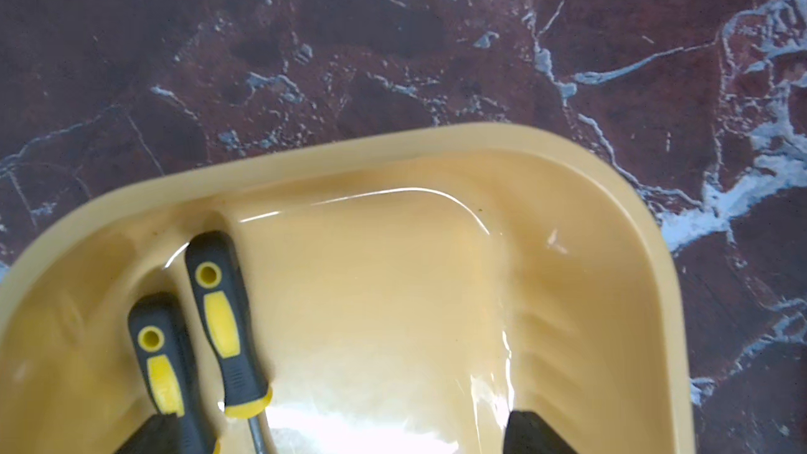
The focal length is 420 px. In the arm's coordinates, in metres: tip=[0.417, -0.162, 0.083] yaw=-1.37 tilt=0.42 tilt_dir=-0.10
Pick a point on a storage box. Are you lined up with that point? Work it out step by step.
Storage box: at (392, 146)
Going straight down, the gripper lands at: (320, 326)
Gap right in the picture ≈ 0.012 m
Gap up in the picture ≈ 0.060 m
Picture right, in the arm's axes = (cos(yaw), sin(yaw)) = (cos(-1.37), sin(-1.37)) = (0.199, -0.980)
Picture up, in the arm's axes = (-sin(yaw), cos(yaw)) = (0.980, 0.199)
Move = gap right × picture right + gap up × picture up = 0.012 × (0.199, -0.980) + 0.060 × (0.980, 0.199) = (0.061, 0.000) m
Goal = tip + move = (0.417, -0.162) + (0.061, 0.000) = (0.478, -0.162) m
Length of the move = √(0.061² + 0.000²) = 0.061 m
Lined up (within 0.02 m)? 0.061 ≥ 0.02, so no
